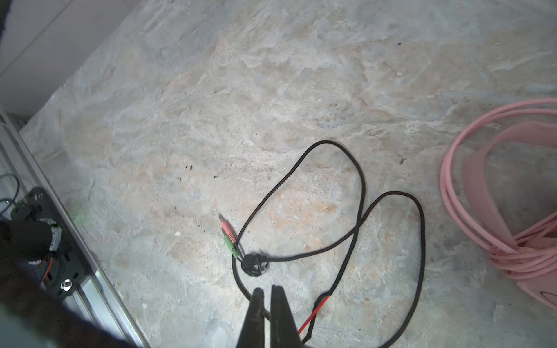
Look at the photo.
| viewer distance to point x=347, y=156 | 288 mm. |
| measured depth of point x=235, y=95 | 340 mm. |
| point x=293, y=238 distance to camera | 281 mm. |
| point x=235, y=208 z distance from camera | 304 mm. |
